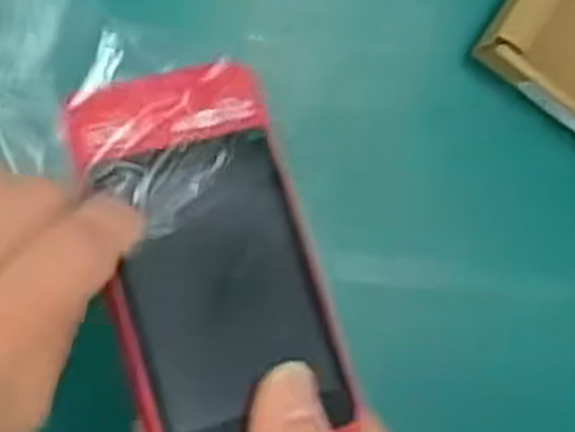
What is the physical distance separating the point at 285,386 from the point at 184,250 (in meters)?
0.048

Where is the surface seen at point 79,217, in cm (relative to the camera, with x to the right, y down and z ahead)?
(-5.4, 0.0, 29.7)

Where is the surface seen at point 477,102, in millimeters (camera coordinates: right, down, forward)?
(79, -47, 486)

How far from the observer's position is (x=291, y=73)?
1.602 ft

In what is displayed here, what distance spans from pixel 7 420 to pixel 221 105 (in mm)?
112

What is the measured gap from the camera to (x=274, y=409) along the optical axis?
317mm

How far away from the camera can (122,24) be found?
18.66 inches

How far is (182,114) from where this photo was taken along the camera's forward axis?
1.116ft

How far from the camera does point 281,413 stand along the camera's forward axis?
0.317 metres

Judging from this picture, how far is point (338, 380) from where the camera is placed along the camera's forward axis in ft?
1.098

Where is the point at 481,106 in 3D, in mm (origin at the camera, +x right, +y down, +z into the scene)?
(81, -46, 488)

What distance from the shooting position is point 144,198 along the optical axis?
1.075 feet

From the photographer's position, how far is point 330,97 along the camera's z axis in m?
0.489

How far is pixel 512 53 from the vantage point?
45.3 centimetres

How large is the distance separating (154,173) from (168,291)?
0.034m
